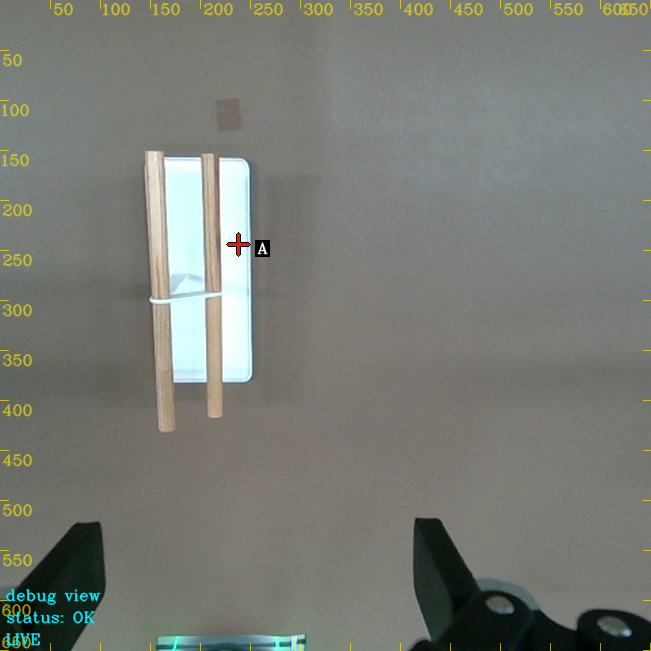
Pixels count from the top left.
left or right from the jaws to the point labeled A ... left
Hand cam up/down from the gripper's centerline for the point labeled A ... up
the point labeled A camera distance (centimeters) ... 56.0
